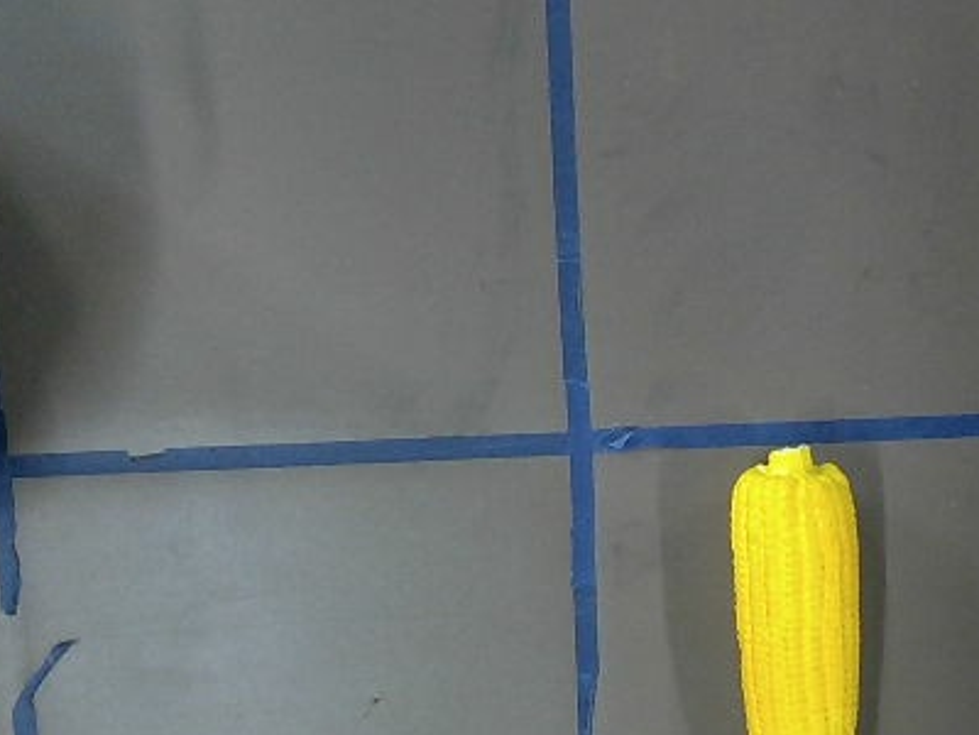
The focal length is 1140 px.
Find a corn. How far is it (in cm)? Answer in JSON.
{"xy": [791, 505], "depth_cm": 44.7}
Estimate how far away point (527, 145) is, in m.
0.466
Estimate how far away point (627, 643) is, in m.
0.493
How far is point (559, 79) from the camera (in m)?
0.463
